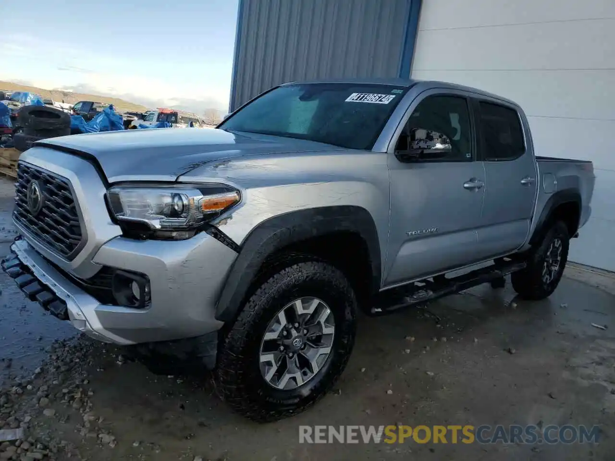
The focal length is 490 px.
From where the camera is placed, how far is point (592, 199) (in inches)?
262

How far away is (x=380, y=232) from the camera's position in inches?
108

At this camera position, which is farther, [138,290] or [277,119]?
[277,119]

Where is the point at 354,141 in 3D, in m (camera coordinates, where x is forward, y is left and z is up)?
(2.94, -0.28, 0.53)

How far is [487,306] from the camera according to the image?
188 inches

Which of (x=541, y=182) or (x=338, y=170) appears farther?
(x=541, y=182)

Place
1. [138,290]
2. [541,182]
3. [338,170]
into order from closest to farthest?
[138,290] < [338,170] < [541,182]

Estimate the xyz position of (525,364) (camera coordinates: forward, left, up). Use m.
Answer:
(3.57, -1.59, -0.98)

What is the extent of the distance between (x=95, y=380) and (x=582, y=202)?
470 cm

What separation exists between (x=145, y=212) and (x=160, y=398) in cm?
118

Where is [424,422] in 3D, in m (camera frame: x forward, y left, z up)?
(2.70, -0.65, -1.06)

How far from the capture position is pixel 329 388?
8.93ft

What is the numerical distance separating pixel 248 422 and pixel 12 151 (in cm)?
846

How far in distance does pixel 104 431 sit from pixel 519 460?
6.74ft

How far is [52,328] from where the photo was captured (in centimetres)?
330

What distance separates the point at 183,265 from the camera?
6.46 feet

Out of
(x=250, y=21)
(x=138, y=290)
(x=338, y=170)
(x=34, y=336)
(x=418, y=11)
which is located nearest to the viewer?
(x=138, y=290)

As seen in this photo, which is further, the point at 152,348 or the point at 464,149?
the point at 464,149

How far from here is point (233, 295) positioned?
6.87ft

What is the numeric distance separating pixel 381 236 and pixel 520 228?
201cm

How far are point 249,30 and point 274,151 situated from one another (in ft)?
25.9

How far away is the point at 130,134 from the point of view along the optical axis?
2695 mm

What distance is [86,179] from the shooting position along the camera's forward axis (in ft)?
6.89
